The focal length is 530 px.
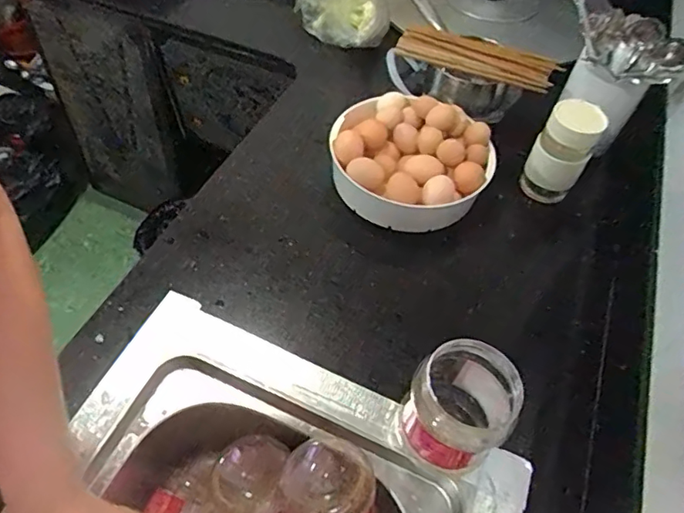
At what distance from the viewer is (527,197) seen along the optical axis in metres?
0.78

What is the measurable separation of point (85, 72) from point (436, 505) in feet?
3.85

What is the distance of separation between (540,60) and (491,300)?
354mm

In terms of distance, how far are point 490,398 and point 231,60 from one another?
2.620 feet

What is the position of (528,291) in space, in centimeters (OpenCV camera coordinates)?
(26.4, 4.9, 77.2)

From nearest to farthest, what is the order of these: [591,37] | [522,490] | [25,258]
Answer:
1. [25,258]
2. [522,490]
3. [591,37]

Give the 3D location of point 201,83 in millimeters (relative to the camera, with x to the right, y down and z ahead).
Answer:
(-303, -372, 1117)

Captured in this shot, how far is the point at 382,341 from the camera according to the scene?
623mm

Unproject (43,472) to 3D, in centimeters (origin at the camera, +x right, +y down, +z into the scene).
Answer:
(-19.5, 14.1, 34.1)

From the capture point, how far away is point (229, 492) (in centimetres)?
55.8

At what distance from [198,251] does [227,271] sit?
0.156 ft

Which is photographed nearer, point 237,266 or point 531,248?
point 237,266

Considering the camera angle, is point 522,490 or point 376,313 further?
point 376,313

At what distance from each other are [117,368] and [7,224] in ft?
0.87

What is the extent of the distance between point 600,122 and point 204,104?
818mm

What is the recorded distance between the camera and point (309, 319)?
2.097ft

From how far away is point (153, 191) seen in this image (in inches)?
56.00

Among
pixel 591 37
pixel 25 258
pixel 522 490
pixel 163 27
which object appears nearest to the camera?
pixel 25 258

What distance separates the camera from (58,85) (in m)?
1.30

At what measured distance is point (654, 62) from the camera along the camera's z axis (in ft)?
2.36

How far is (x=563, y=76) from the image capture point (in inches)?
29.91

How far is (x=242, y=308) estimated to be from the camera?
637 mm
